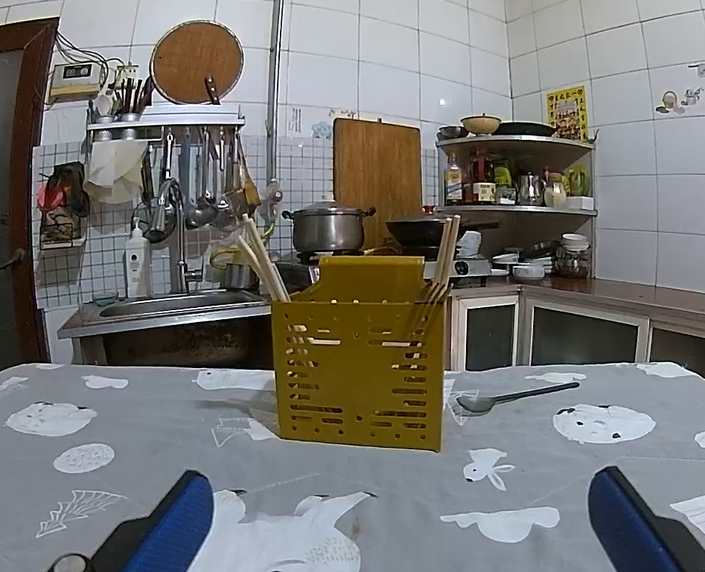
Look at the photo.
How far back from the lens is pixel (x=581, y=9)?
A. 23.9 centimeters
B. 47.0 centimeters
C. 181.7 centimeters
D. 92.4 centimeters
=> C
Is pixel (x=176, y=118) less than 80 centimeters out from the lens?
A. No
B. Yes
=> A
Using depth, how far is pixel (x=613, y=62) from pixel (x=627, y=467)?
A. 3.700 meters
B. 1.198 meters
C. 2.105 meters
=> C
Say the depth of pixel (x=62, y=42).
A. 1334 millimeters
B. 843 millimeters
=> A
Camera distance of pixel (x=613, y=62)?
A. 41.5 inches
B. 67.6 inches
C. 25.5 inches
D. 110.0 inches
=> B
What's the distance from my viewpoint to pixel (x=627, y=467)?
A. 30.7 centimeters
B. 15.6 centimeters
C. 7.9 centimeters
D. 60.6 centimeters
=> A
